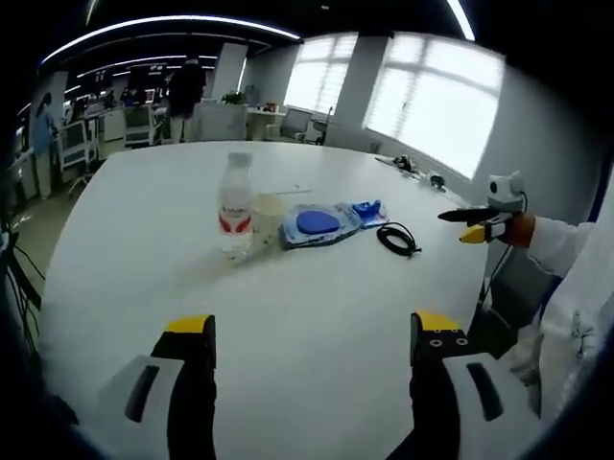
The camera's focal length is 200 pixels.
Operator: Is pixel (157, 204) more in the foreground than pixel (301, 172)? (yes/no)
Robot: Yes.
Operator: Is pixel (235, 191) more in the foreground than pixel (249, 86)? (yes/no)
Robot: Yes.
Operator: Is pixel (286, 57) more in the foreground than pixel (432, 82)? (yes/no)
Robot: No.
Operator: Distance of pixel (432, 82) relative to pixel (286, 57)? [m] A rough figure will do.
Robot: 3.8 m.
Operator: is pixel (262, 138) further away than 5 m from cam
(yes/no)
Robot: No.
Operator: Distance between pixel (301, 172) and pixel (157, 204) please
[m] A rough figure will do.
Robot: 0.5 m.
